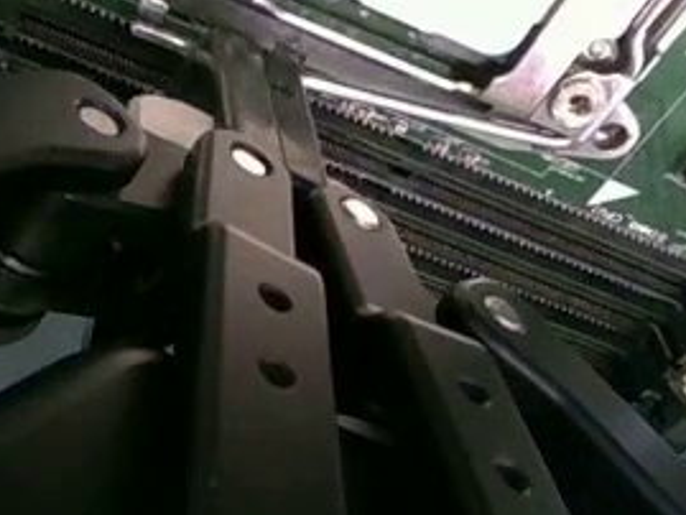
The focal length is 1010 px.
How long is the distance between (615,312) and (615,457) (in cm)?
9.4

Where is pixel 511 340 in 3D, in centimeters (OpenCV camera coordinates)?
(1.8, 0.9, 12.0)

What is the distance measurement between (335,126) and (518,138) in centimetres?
3.1

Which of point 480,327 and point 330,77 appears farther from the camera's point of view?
point 330,77

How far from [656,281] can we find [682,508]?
0.315ft

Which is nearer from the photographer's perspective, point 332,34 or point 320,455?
point 320,455

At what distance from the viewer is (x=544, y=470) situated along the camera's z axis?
9.3 cm

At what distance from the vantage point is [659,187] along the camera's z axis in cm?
18.7

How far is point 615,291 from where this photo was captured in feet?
0.648

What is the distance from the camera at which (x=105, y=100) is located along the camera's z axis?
110mm

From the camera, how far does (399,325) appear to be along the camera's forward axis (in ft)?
0.341

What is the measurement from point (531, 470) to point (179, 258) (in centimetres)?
3.7

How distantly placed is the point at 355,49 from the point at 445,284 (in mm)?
55

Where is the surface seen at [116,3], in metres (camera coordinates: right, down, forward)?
(-0.035, -0.040, 0.152)

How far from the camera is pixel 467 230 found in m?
0.185

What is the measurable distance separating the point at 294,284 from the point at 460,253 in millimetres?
94

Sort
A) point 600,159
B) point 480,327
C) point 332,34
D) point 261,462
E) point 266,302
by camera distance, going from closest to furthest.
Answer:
point 261,462
point 266,302
point 480,327
point 332,34
point 600,159

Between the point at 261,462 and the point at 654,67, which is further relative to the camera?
the point at 654,67

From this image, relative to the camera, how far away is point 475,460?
8.8cm

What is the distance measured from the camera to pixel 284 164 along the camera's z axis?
0.122 meters

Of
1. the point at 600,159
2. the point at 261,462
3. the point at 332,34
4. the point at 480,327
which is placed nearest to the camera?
the point at 261,462

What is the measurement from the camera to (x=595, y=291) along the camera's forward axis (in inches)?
7.71

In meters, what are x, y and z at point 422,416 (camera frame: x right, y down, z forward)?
(0.007, 0.014, 0.094)
